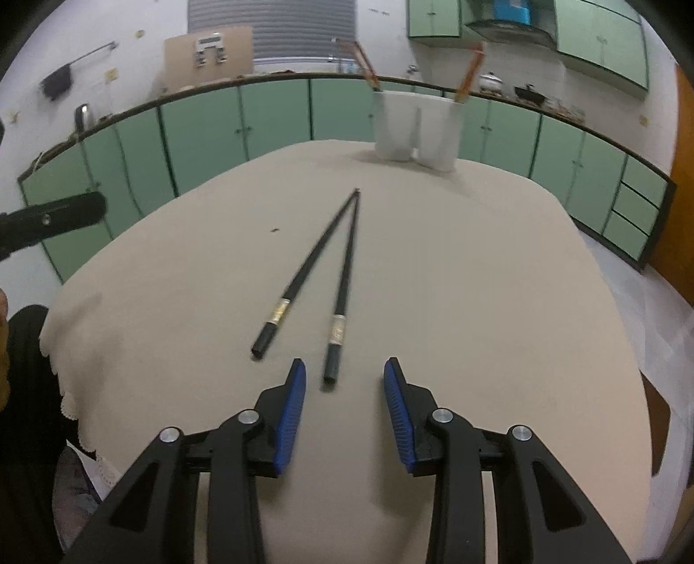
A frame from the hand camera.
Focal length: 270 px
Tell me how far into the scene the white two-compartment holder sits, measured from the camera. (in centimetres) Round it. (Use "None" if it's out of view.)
37 centimetres or so.
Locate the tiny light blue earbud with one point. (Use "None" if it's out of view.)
None
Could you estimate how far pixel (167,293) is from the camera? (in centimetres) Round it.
17 centimetres from the camera.
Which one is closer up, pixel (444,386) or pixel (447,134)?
Pixel (444,386) is closest.
